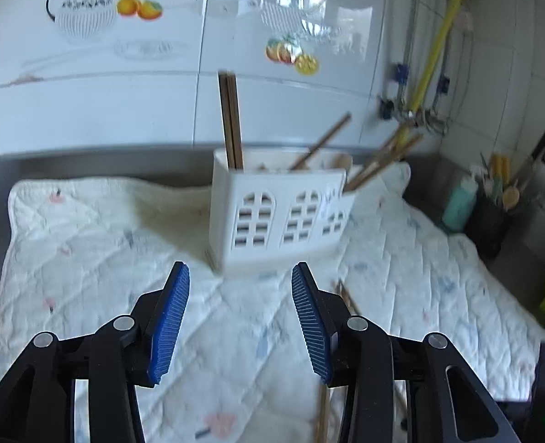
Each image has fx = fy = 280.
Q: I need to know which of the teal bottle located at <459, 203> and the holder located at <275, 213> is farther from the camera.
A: Probably the teal bottle.
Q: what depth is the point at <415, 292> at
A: It's 0.37 metres away.
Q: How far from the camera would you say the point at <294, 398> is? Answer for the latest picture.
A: Looks like 0.22 metres.
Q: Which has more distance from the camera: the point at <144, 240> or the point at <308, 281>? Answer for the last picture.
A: The more distant is the point at <144, 240>.
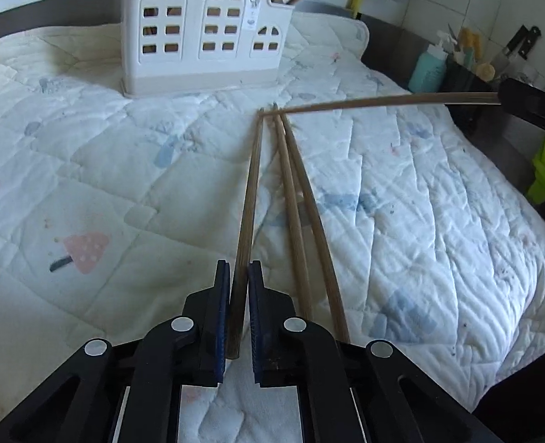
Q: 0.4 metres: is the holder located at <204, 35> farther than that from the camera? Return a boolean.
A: False
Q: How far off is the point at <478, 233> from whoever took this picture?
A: Estimated at 0.22 metres.
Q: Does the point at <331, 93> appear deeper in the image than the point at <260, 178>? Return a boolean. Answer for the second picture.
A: True
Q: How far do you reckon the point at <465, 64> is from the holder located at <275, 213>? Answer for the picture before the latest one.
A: Approximately 0.69 metres.
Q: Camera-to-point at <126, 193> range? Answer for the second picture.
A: 0.16 metres, roughly.
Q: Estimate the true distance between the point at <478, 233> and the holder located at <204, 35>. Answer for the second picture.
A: About 0.33 metres.
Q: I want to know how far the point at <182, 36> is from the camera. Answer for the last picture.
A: I'd estimate 0.22 metres.
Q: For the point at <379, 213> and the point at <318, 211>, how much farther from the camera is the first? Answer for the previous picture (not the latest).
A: The point at <379, 213> is farther by 0.22 metres.
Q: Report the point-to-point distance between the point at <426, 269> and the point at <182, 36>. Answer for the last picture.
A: Somewhere around 0.29 metres.
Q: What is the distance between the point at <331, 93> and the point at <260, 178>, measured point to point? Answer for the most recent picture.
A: Roughly 0.22 metres.
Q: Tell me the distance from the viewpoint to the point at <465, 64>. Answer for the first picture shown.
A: Maybe 0.53 metres.
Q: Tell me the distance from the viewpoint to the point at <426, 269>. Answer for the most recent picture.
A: 0.18 metres or so.
